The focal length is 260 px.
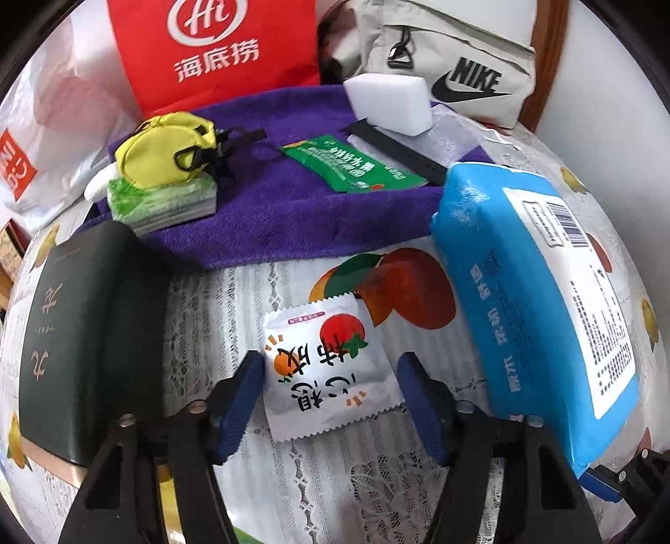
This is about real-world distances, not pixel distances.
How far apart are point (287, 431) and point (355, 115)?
273mm

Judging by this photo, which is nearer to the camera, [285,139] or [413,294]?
[413,294]

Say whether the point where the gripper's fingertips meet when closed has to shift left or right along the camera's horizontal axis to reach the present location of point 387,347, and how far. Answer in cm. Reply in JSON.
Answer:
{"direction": "right", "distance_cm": 2.8}

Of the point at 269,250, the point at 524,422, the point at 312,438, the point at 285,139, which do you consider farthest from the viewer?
the point at 285,139

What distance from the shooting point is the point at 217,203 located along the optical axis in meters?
0.167

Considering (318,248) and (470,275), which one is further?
(318,248)

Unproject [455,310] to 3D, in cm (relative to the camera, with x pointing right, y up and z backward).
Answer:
(7.1, -1.1, -13.4)

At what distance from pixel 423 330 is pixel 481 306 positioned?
3.4cm

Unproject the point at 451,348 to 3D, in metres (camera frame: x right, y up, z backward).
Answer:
(0.064, -0.031, -0.124)

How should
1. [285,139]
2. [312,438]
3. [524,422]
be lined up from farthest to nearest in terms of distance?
[285,139] > [312,438] > [524,422]

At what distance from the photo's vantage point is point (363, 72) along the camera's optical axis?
23.1 cm

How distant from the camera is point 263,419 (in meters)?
0.108

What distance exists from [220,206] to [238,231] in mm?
62

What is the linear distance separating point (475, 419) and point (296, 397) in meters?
0.078

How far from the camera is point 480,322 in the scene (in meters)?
0.116

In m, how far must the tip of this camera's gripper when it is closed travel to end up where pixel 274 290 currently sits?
0.047

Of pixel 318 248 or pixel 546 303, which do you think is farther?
pixel 318 248

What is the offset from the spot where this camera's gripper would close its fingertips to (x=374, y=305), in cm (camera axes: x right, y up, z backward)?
(2.3, 2.7, -0.5)

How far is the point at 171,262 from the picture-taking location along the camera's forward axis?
0.126m

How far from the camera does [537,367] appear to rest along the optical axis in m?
0.075

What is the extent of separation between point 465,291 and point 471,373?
0.148 feet

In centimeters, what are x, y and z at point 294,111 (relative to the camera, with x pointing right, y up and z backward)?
(-4.1, 19.7, -23.2)

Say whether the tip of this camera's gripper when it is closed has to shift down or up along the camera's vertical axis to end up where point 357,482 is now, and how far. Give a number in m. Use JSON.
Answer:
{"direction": "down", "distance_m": 0.052}

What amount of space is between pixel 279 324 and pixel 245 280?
36 mm

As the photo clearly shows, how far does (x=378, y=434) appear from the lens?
0.104 meters

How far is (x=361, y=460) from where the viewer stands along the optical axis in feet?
0.324

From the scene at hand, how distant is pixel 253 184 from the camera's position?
17.6 centimetres
